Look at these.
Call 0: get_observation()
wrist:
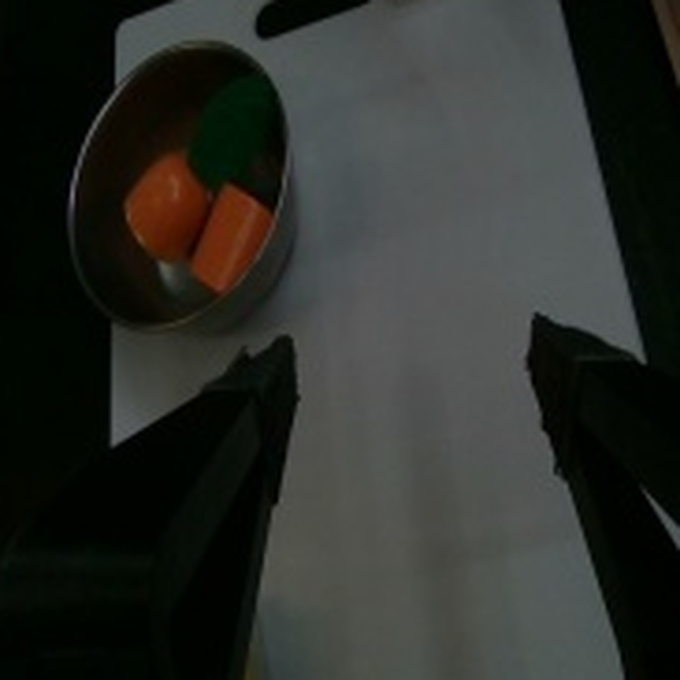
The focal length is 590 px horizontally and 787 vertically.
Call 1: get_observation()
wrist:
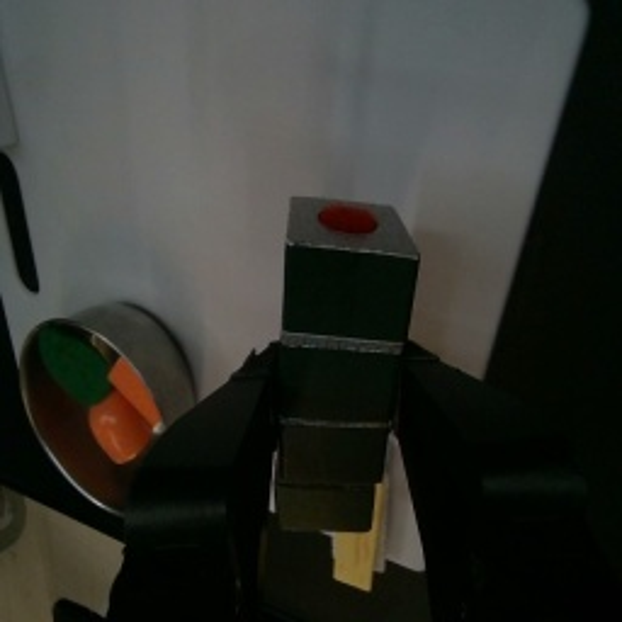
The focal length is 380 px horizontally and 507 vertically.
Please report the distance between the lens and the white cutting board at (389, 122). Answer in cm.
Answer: 17.8
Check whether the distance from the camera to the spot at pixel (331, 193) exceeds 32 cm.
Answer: No.
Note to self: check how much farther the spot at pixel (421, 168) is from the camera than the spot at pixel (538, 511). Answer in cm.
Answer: 11.0
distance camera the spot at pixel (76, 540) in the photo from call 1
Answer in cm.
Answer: 39.5
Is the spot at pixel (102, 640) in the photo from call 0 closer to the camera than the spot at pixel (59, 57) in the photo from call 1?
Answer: Yes.
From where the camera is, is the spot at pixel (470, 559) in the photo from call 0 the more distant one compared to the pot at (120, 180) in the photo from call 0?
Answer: No.
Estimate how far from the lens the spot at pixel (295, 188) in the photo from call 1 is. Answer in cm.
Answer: 20.2
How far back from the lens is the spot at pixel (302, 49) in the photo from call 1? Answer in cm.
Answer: 18.0
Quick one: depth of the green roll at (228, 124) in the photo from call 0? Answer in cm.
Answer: 29.2
